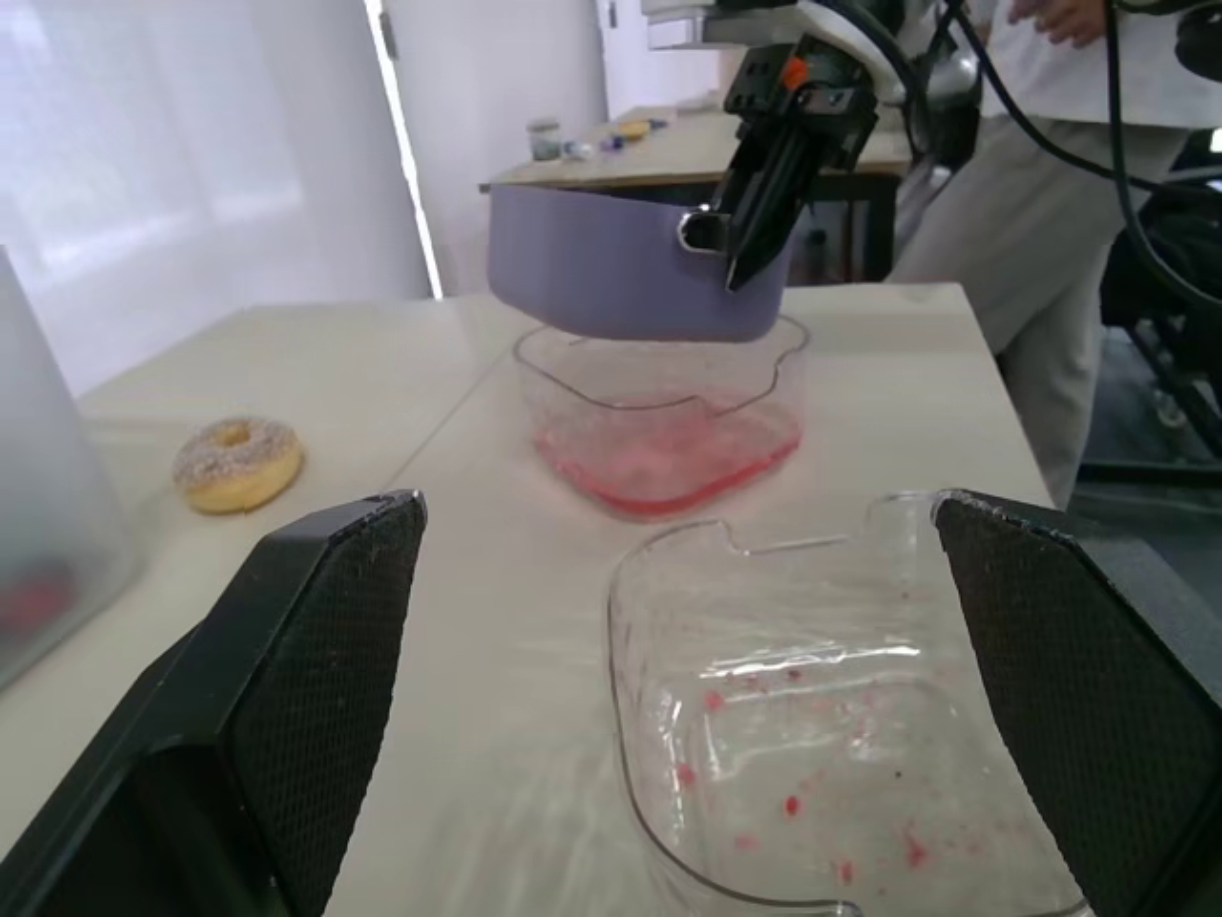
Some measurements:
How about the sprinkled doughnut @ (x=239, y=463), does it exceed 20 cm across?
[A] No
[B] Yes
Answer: [A] No
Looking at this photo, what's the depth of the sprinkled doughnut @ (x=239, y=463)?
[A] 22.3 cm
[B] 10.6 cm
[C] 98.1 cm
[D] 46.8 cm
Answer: [D] 46.8 cm
